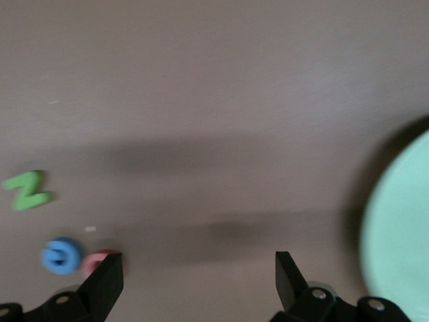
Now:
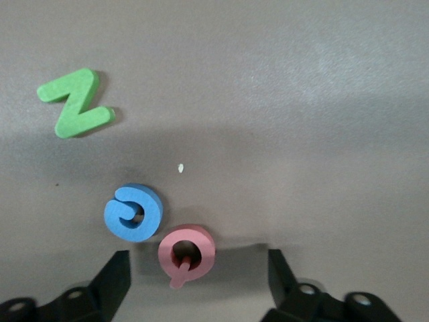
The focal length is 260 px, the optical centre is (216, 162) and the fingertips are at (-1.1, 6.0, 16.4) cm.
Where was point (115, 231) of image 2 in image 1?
[47, 268]
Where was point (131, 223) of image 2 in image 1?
[58, 262]
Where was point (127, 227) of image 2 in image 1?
[55, 265]
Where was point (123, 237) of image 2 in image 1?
[52, 271]
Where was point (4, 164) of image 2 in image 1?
out of view
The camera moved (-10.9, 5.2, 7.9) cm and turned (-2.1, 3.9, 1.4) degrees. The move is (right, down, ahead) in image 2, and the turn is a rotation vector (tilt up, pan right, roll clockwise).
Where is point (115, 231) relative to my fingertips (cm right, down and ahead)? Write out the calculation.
Same point in image 1: (47, 268)
Lens distortion: small
Without the rotation = (47, 268) rotated by (2.1, -3.9, -1.4) degrees = (26, 266)
Disparity in x = 26 - 115 = -89 px
Pixels from centre = 26 - 216 = -190 px
Depth = (focal length × move right - pixels from centre × move ahead) / disparity = (260 × (-10.9) - (-190) × 7.9) / (-89) = (-2834 - (-1501)) / (-89) = -1333 / (-89) = 15.0 cm
Right of the camera = (x - centre x) × depth / focal length = (115 - 216) × 15.0 / 260 = -5.8 cm
Down from the camera = (y - centre y) × depth / focal length = (231 - 162) × 15.0 / 260 = 4.0 cm
Offset = (right, down, depth) - fingertips = (-5.8, 4.0, 15.0) - (-1.1, 6.0, 16.4) = (-4.7, -2.0, -1.4) cm
Would the fingertips close on that exact spot? no
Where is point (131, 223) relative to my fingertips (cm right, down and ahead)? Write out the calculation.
Same point in image 1: (58, 262)
Lens distortion: small
Without the rotation = (58, 262) rotated by (2.1, -3.9, -1.4) degrees = (38, 260)
Disparity in x = 38 - 131 = -93 px
Pixels from centre = 38 - 216 = -178 px
Depth = (focal length × move right - pixels from centre × move ahead) / disparity = (260 × (-10.9) - (-178) × 7.9) / (-93) = (-2834 - (-1406.2)) / (-93) = -1427.8 / (-93) = 15.4 cm
Right of the camera = (x - centre x) × depth / focal length = (131 - 216) × 15.4 / 260 = -5.0 cm
Down from the camera = (y - centre y) × depth / focal length = (223 - 162) × 15.4 / 260 = 3.6 cm
Offset = (right, down, depth) - fingertips = (-5.0, 3.6, 15.4) - (-1.1, 6.0, 16.4) = (-3.9, -2.4, -1.0) cm
Would the fingertips close on that exact spot? no
